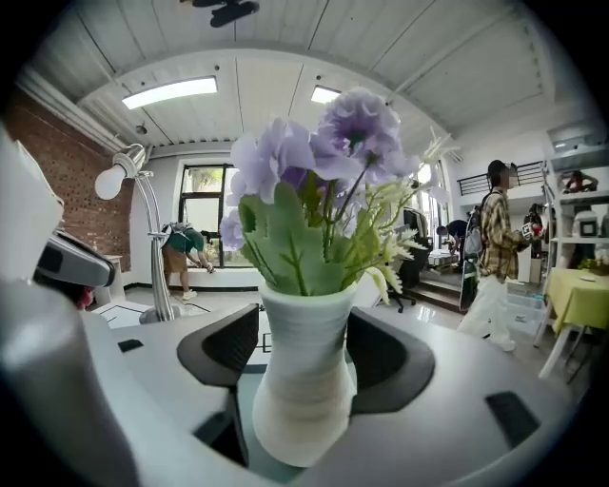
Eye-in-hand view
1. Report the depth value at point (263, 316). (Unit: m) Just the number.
0.391
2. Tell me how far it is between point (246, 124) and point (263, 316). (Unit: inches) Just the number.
105.5
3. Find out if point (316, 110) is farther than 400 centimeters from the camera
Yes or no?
No.
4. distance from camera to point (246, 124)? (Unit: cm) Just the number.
185.4
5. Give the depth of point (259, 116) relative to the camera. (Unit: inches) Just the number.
67.7
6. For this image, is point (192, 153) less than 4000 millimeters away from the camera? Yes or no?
Yes.
